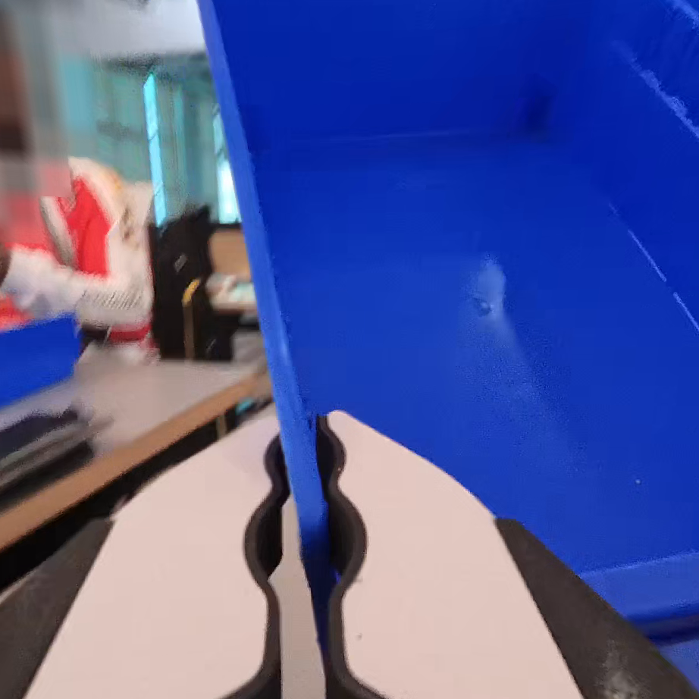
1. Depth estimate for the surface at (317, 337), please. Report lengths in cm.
25.4
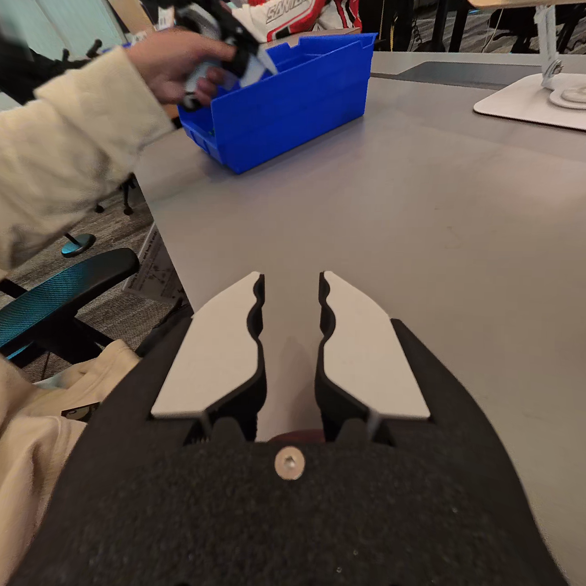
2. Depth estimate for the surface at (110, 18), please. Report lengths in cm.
329.8
